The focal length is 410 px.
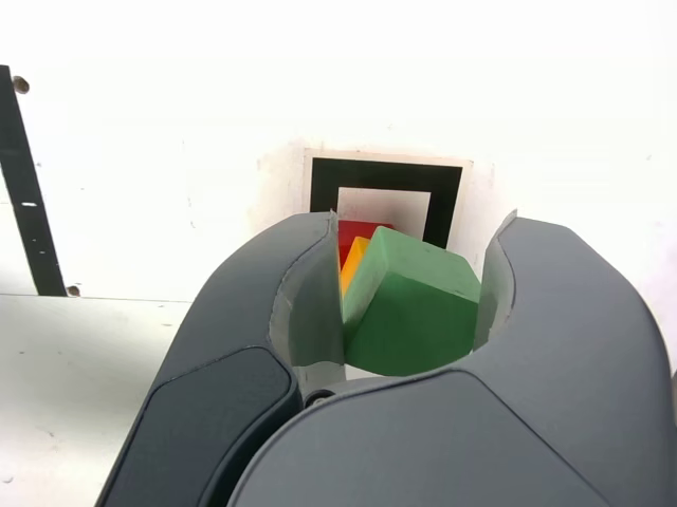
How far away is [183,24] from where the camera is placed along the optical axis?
0.224 meters

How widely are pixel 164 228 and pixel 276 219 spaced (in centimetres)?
7.5

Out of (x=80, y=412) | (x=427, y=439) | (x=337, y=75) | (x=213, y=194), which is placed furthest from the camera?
(x=80, y=412)

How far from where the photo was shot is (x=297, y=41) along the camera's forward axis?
0.760ft

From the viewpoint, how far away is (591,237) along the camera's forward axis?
0.295 meters

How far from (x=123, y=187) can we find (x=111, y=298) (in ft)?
0.281

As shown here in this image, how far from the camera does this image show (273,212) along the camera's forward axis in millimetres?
274

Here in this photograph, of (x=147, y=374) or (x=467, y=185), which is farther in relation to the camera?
(x=147, y=374)

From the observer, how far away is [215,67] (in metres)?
0.234

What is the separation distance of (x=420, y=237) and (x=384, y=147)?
0.224 ft

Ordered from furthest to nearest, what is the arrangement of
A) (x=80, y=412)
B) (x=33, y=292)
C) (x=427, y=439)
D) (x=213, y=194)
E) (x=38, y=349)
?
(x=80, y=412) → (x=38, y=349) → (x=33, y=292) → (x=213, y=194) → (x=427, y=439)

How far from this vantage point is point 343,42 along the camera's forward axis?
0.765 ft

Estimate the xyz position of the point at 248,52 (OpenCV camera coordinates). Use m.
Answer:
(-0.049, -0.114, 0.232)

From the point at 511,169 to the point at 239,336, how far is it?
0.245m

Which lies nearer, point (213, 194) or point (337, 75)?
point (337, 75)

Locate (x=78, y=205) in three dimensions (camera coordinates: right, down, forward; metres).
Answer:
(-0.165, -0.031, 0.264)

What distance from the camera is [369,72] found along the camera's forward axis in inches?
9.47

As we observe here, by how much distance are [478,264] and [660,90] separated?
6.03 inches

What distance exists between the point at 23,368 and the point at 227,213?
20.9 cm

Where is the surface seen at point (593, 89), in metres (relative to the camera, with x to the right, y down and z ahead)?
(0.159, -0.101, 0.251)

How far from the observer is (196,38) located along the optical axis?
22.8cm

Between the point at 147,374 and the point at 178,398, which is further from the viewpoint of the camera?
the point at 147,374

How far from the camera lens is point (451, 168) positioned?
10.55 inches
